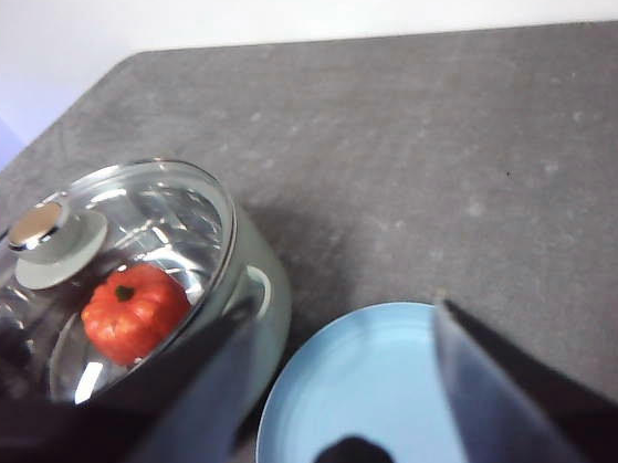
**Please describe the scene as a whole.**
A pale pot with a transparent lid stands on the left of a dark grey surface, with a small orange-red pumpkin at the lid. A light blue plate lies to the right of the pot, and the blurred fingers of a gripper extend into the foreground. A pale background is visible beyond the edge of the surface.

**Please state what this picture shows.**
The picture shows a pale pot with a transparent lid, a small orange-red pumpkin and a light blue plate on a dark grey surface.

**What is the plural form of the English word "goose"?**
The plural form of "goose" is "geese".

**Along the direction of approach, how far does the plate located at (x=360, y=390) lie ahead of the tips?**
205 mm

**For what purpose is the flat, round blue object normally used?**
Serving or holding food

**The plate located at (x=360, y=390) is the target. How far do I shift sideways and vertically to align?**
right: 12 mm / down: 205 mm

